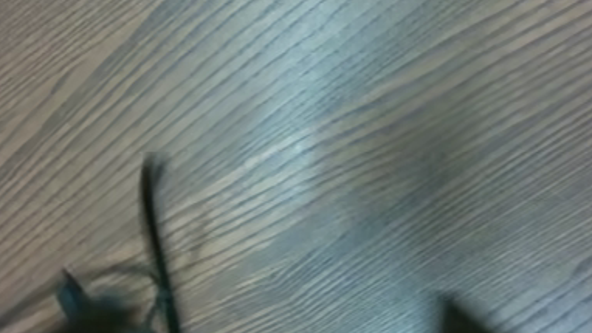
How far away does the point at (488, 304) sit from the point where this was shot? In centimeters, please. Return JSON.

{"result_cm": 33.0}

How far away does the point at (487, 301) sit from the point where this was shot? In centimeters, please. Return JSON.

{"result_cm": 33.0}

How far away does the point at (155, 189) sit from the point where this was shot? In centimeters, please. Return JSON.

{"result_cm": 34.5}

